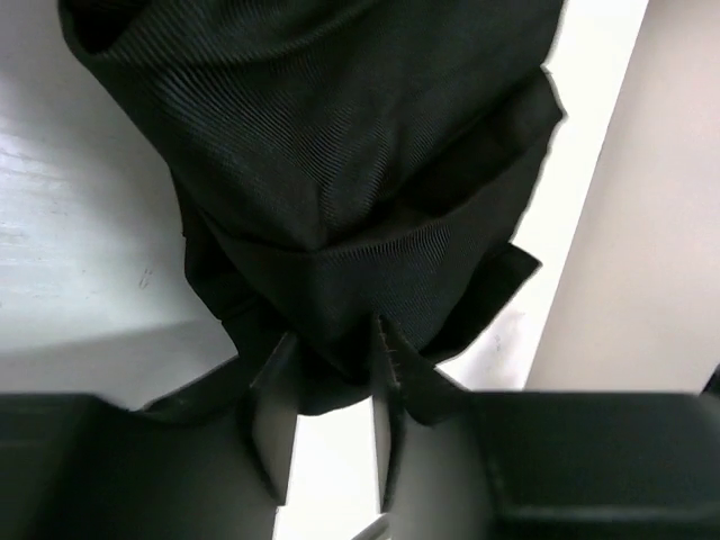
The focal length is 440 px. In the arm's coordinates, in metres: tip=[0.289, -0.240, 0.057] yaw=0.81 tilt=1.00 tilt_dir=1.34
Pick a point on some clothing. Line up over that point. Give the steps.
Clothing: pixel (353, 145)
Where the gripper would land: (335, 323)
Error right in the picture ≈ 0.002 m
Error up in the picture ≈ 0.059 m
Picture right, in the arm's axes = (cos(yaw), sin(yaw)) = (cos(0.81), sin(0.81)) = (0.689, 0.724)
Picture up, in the arm's axes = (-sin(yaw), cos(yaw)) = (-0.724, 0.689)
Move = error right × picture right + error up × picture up = 0.002 × (0.689, 0.724) + 0.059 × (-0.724, 0.689) = (-0.041, 0.042) m
Target = tip + move = (0.289, -0.240) + (-0.041, 0.042) = (0.248, -0.198) m
Distance to move = √((-0.041)² + 0.042²) = 0.059 m
Lined up to begin with (within 0.02 m)? 0.059 ≥ 0.02, so no
